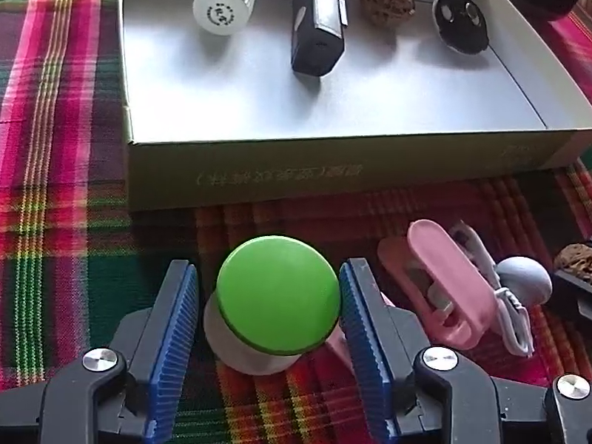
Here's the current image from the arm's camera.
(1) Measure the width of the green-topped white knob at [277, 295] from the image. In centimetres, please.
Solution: 3.1 cm
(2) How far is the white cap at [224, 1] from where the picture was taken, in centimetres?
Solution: 19.8 cm
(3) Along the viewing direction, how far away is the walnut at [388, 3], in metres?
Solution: 0.238 m
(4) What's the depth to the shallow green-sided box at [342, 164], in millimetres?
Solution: 153 mm
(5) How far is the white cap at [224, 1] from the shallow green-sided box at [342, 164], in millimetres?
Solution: 96 mm
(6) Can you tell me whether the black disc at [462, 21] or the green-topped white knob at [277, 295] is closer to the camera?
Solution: the green-topped white knob
